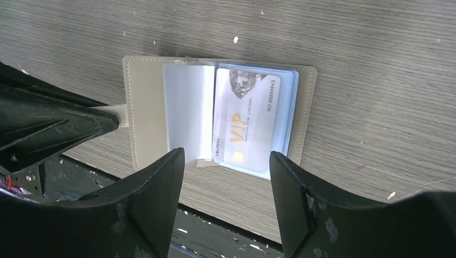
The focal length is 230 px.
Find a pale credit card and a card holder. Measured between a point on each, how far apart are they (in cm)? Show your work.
Pale credit card: pixel (246, 88), depth ≈ 18.8 cm
Card holder: pixel (143, 67), depth ≈ 18.2 cm
Offset across the image ≈ 8.3 cm
Depth offset = 18.8 - 18.2 = 0.6 cm
Straight-line distance = sqrt(offset across the image^2 + depth offset^2) = sqrt(8.3^2 + 0.6^2) = 8.3 cm
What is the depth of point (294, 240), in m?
0.09
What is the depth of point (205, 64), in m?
0.20
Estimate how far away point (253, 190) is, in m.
0.24
